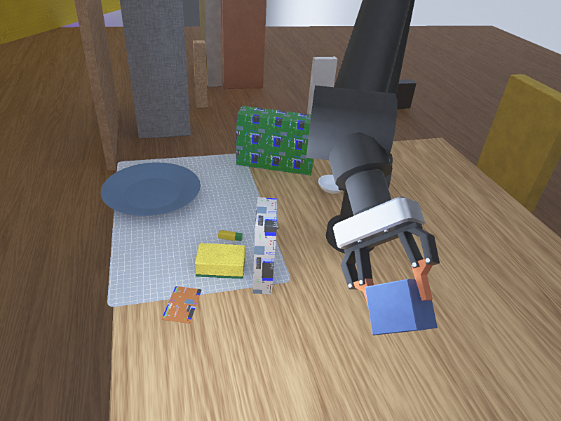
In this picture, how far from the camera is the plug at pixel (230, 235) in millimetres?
999 millimetres.
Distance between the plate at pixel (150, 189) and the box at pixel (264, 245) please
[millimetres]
475 millimetres.
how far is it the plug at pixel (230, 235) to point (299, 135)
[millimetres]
363 millimetres.
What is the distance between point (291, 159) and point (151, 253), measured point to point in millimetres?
481 millimetres.
